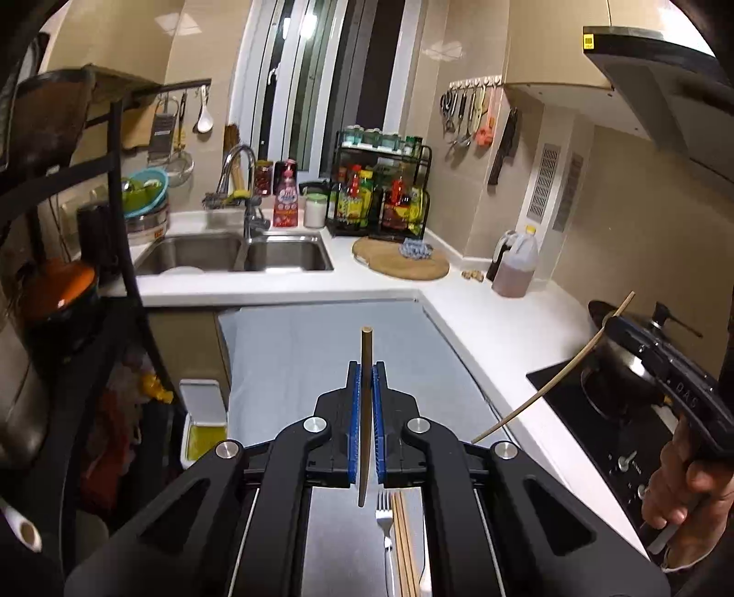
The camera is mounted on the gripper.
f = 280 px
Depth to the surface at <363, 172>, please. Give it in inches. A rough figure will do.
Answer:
42 inches
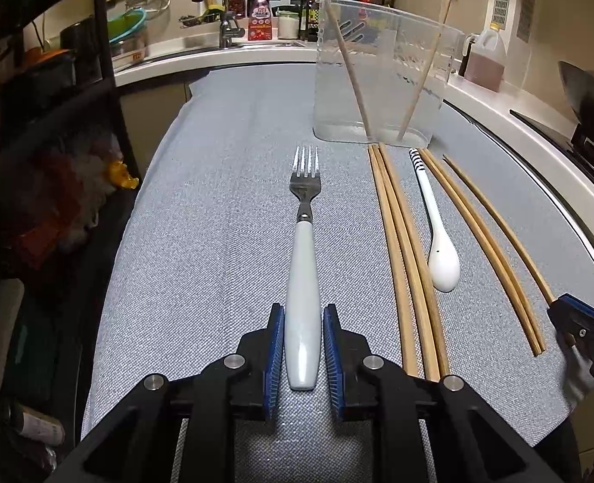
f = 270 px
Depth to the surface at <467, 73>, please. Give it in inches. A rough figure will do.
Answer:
24 inches
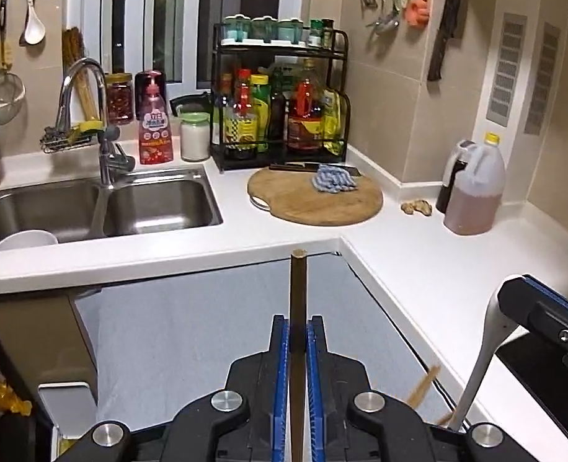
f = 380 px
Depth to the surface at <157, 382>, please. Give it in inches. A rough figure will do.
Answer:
20 inches
